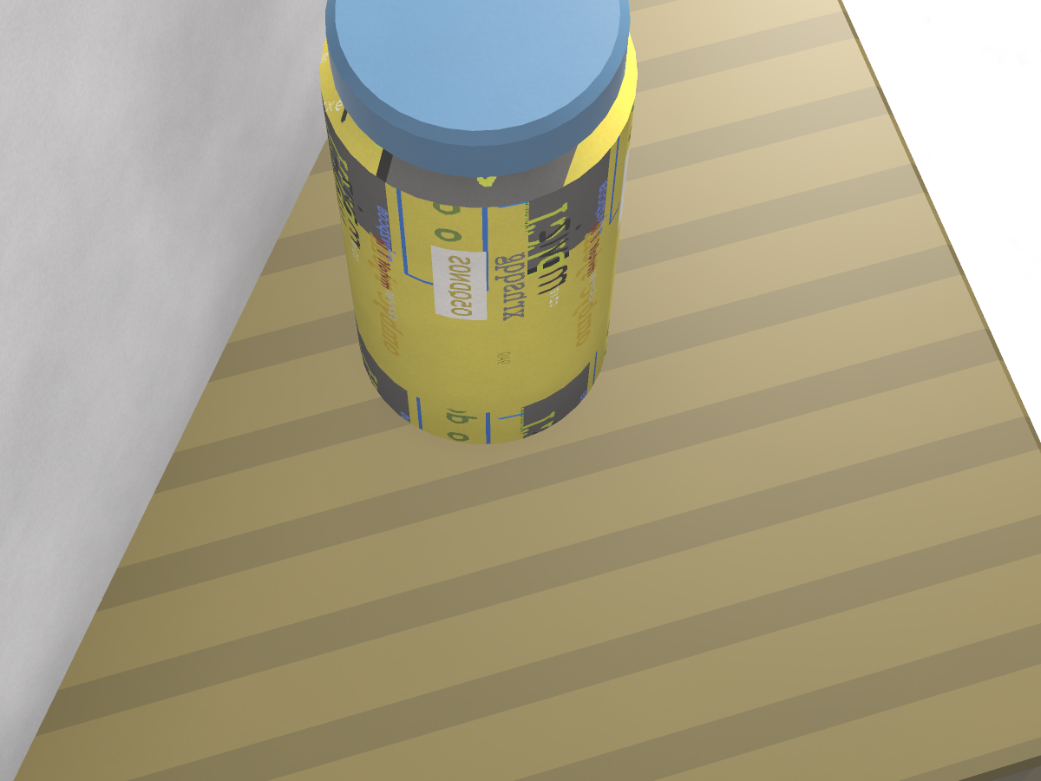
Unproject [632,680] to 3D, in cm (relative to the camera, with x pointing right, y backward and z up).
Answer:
(2.6, -45.3, -6.8)

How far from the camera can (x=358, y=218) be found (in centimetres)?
39.5

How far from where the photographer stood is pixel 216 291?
466mm

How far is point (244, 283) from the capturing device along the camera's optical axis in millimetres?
486

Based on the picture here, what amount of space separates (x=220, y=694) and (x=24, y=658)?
49mm

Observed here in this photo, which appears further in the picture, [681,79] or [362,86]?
[681,79]

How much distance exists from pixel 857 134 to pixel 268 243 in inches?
6.24

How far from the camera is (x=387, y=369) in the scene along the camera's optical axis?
454 mm

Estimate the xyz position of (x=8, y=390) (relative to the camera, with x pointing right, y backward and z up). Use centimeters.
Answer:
(-9.6, -36.5, 0.0)

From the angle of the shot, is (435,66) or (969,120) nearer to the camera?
(435,66)

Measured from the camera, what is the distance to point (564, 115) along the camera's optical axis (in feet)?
1.16

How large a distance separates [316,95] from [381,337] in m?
0.08

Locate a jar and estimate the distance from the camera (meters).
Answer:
(480, 200), 0.367 meters

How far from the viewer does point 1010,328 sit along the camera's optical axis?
141.4 cm

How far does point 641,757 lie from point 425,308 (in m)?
0.12

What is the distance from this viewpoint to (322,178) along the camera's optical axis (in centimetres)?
50.9

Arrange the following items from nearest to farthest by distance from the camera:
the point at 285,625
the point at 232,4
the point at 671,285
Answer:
1. the point at 232,4
2. the point at 285,625
3. the point at 671,285

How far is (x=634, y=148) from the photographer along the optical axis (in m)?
0.51
